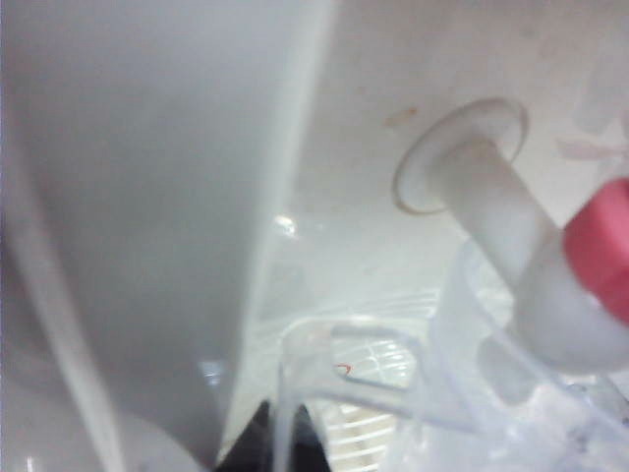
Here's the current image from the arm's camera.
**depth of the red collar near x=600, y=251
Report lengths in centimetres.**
7.2 cm

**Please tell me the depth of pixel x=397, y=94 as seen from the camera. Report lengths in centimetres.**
8.0 cm

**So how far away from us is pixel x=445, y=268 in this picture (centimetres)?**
14.1 cm

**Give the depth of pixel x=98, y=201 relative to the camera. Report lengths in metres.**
0.083 m

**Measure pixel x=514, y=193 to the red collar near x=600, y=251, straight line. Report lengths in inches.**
1.0 in

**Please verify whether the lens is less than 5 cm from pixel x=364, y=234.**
No

